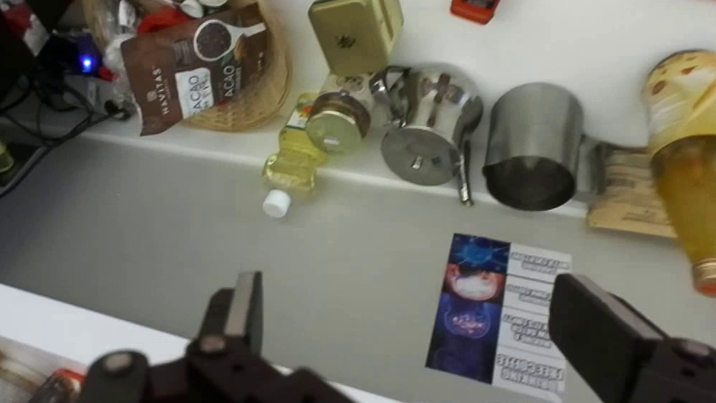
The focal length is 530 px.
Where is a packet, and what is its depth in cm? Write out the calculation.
Pixel: (191, 62)
Endpoints: (187, 22), (211, 106)
Apparent span = √((211 - 187)² + (106 - 22)²) = 87 px
Physical span ≈ 10.7 cm
Depth = focal length × physical span / apparent span = 530 × 10.7 / 87 = 65.2 cm
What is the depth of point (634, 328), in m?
0.129
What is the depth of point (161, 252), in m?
0.733
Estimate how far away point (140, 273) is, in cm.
71.5
